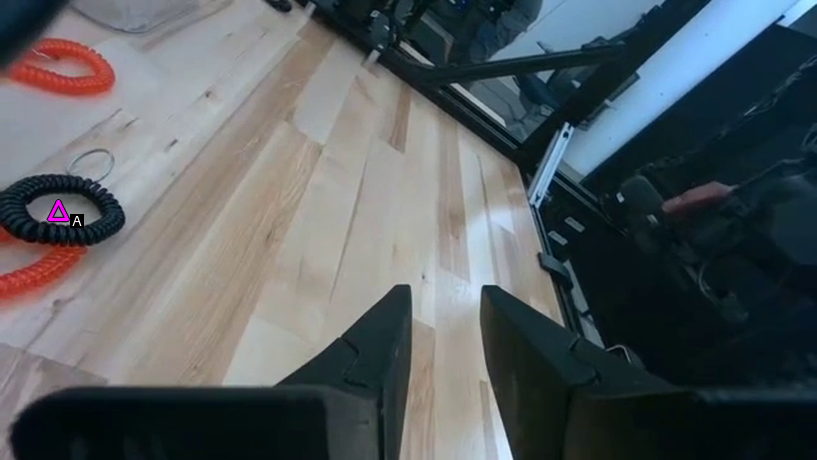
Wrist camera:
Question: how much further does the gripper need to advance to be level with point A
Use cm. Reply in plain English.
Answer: Approximately 10.1 cm.

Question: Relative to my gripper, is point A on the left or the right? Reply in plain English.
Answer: Hmm, left.

